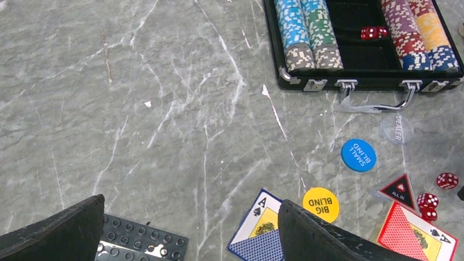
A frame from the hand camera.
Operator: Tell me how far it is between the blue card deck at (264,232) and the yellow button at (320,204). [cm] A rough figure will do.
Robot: I'd say 9 centimetres.
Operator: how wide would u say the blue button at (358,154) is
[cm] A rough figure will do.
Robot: Maybe 5 centimetres.
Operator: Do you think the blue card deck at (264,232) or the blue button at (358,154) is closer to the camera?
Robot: The blue card deck is in front.
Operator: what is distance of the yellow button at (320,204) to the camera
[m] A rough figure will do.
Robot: The yellow button at (320,204) sits about 0.40 metres away.
